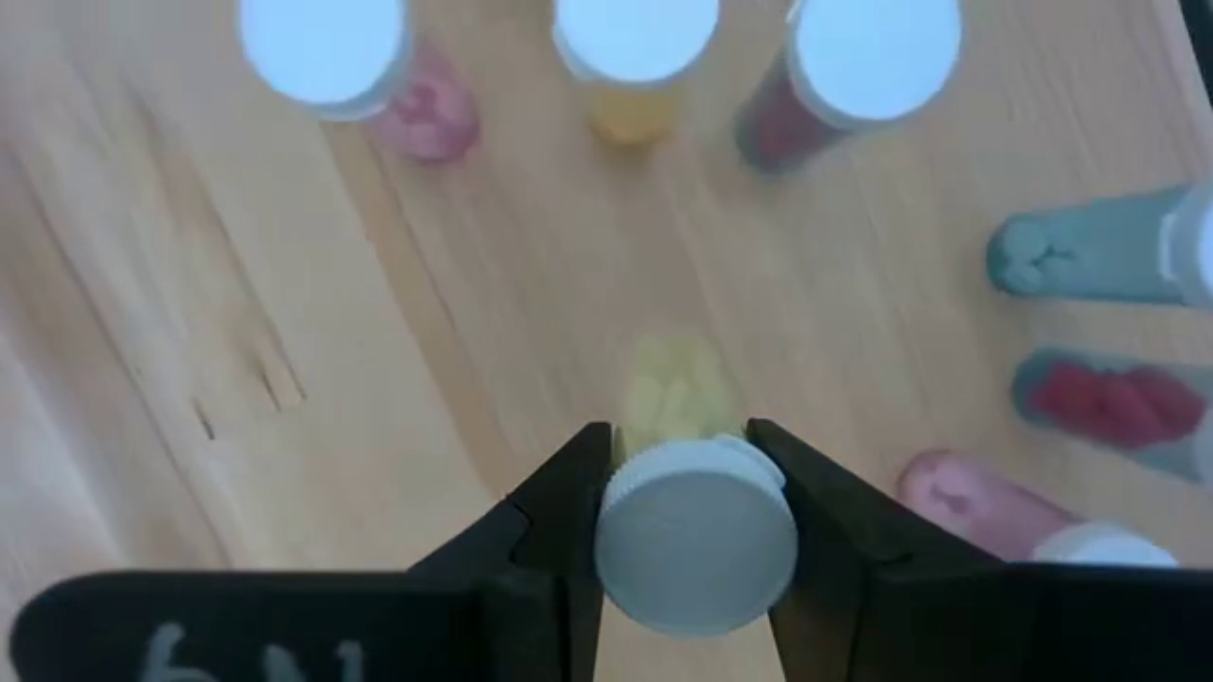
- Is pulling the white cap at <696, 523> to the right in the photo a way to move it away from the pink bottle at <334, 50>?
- Yes
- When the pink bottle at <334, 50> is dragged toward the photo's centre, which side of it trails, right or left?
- Left
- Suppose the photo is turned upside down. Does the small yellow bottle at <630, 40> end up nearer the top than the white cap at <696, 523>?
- No
